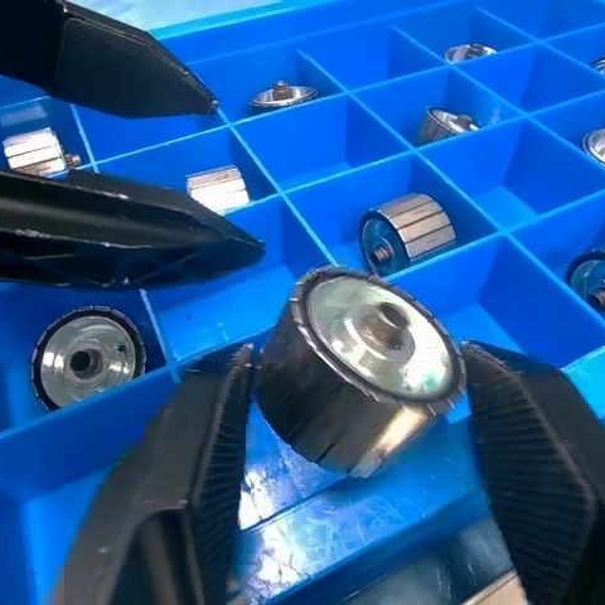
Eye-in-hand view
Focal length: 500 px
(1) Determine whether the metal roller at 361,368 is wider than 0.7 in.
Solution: yes
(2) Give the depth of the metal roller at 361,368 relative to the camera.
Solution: Close to 8.4 cm.
